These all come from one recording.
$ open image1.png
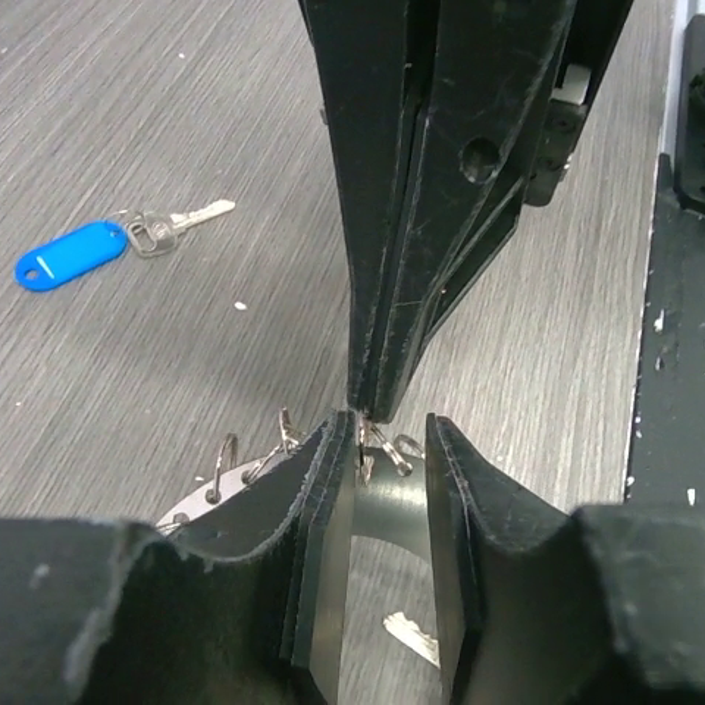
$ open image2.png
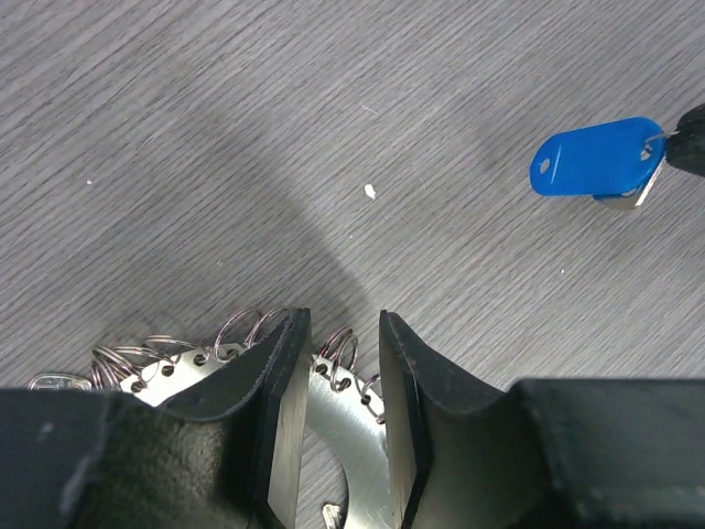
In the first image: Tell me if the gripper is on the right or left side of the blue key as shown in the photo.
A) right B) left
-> A)
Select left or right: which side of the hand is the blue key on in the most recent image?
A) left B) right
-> B)
